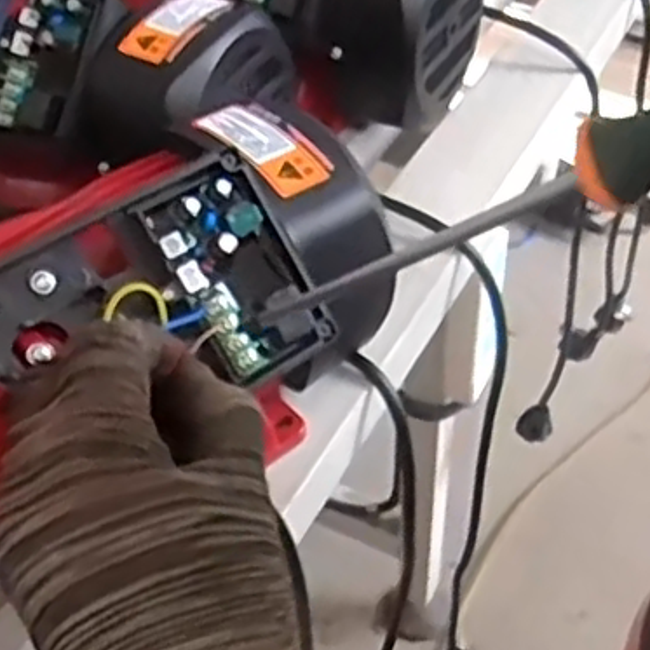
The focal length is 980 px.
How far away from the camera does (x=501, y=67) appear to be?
693 mm

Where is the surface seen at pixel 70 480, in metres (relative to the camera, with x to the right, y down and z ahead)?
(-0.069, 0.042, 0.269)

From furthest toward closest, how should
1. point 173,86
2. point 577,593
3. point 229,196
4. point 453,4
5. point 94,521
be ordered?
point 577,593
point 453,4
point 173,86
point 229,196
point 94,521

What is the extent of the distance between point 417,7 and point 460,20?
0.053 meters

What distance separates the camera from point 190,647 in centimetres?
26.5

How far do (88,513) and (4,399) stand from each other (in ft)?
0.228

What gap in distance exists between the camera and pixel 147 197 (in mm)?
376

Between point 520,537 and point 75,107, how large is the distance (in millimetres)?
945

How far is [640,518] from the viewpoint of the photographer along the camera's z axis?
1265 mm

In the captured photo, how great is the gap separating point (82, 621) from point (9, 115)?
0.302 metres

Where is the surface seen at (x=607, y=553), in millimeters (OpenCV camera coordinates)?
(368, 297, 1258)

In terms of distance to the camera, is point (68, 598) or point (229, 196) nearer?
point (68, 598)

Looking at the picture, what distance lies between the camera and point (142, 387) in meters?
0.298

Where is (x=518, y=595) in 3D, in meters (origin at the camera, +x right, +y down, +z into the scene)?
(0.245, 0.342, 1.229)

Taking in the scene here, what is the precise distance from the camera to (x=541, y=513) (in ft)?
4.178

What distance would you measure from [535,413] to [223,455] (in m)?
0.694

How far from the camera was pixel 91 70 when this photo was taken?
18.94 inches

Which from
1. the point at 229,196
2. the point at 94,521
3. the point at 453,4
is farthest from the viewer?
the point at 453,4

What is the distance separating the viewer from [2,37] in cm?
49.8

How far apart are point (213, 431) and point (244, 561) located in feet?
0.160

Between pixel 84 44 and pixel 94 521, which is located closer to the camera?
pixel 94 521

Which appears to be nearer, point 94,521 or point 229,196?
point 94,521

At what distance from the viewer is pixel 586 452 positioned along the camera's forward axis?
129.7 centimetres
